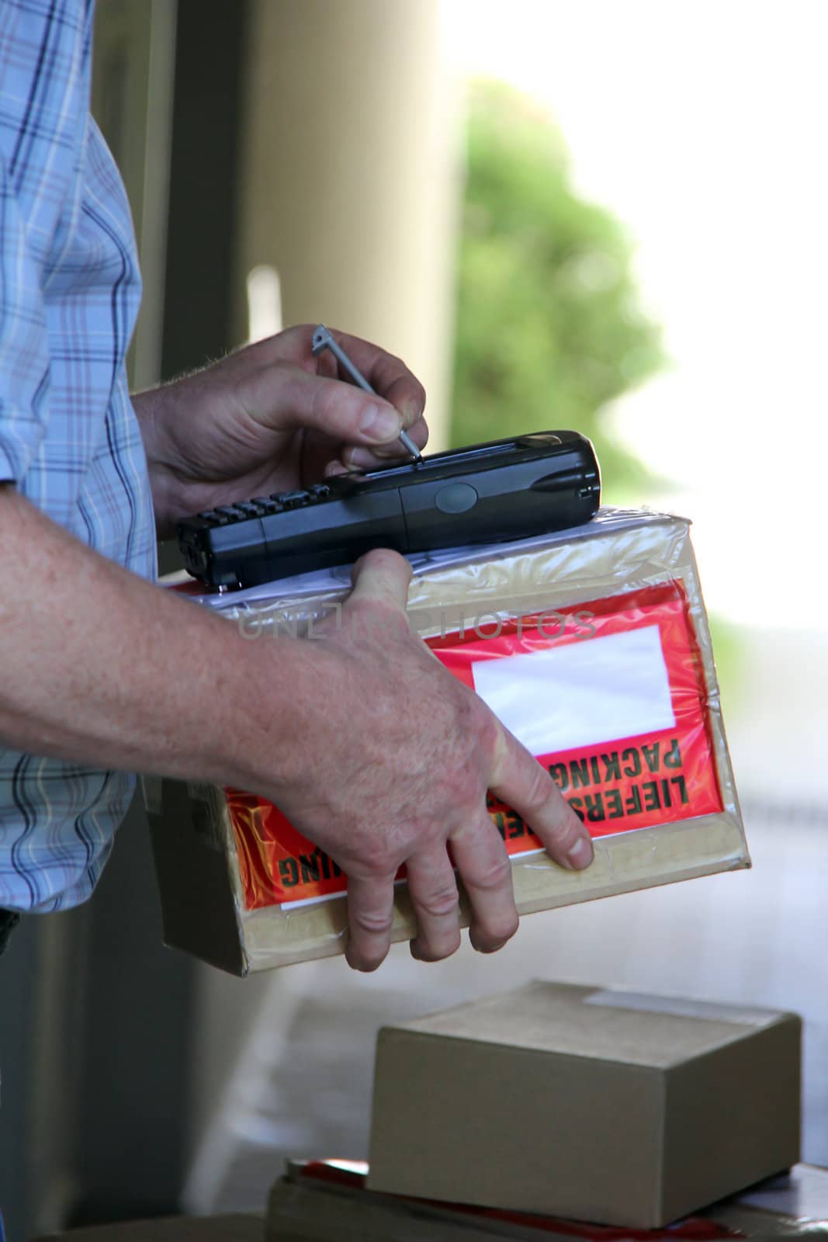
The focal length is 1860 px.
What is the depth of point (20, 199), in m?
0.738
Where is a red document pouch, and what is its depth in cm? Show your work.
Position in the image: (565, 717)
Edges: (241, 862), (703, 664)
Apparent span = √((703 - 241)² + (862 - 664)²) = 503 px
True span ≈ 24.0 cm
Depth = focal length × true span / apparent span = 1860 × 24.0 / 503 = 88.7 cm
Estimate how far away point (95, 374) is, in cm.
80.2
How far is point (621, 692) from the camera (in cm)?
89.5
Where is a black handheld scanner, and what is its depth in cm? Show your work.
Position in the image: (401, 509)
Edges: (181, 550), (598, 469)
Apparent span = √((598 - 181)² + (550 - 469)²) = 425 px
True span ≈ 20.2 cm
Depth = focal length × true span / apparent span = 1860 × 20.2 / 425 = 88.4 cm
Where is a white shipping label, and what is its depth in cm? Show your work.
Position in the image: (581, 692)
Edges: (484, 699), (668, 682)
Apparent span = √((668 - 484)² + (699 - 682)²) = 185 px
True span ≈ 8.8 cm
Depth = focal length × true span / apparent span = 1860 × 8.8 / 185 = 88.5 cm
